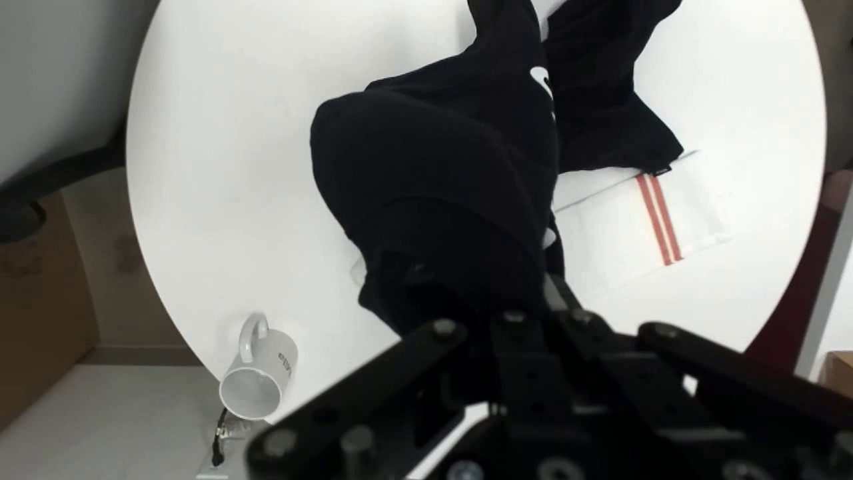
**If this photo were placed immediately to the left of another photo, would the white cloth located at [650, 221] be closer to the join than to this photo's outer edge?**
yes

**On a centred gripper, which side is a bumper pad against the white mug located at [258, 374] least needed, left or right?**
right

